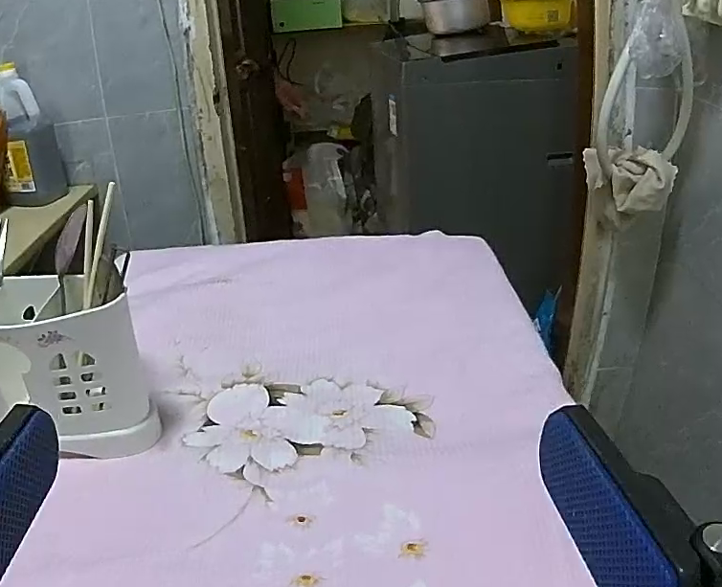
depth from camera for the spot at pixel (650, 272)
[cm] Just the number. 107.8
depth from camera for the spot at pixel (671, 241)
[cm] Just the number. 100.0
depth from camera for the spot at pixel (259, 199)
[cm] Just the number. 171.5
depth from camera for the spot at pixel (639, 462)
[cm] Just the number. 116.0
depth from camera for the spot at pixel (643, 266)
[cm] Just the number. 107.4
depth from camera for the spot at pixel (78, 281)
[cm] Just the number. 40.7
